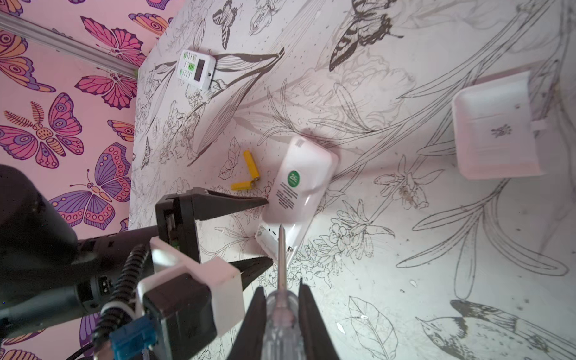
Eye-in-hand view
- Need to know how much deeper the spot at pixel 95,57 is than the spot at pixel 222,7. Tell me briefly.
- About 29.4cm further away.
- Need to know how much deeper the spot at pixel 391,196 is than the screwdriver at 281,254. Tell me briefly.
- About 4.2cm further away.
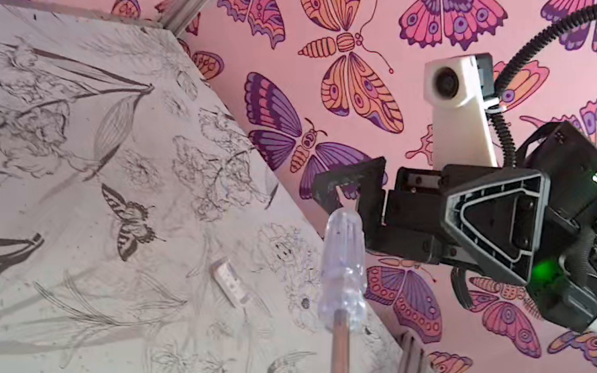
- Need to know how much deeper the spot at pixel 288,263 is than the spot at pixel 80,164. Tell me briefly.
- About 18.8cm further away.
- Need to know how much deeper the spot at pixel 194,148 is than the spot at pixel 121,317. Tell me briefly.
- About 25.4cm further away.
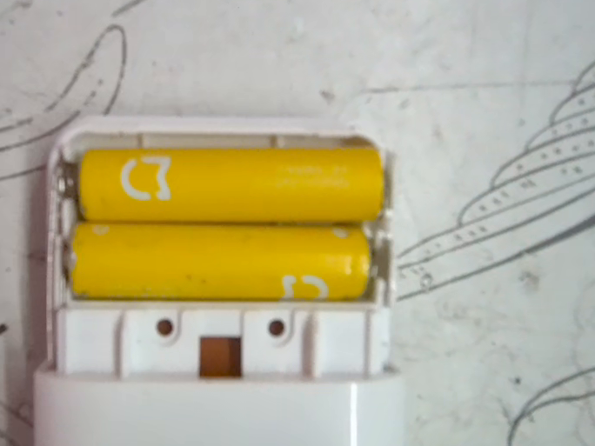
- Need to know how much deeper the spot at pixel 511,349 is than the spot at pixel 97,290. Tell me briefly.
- About 3.4cm further away.
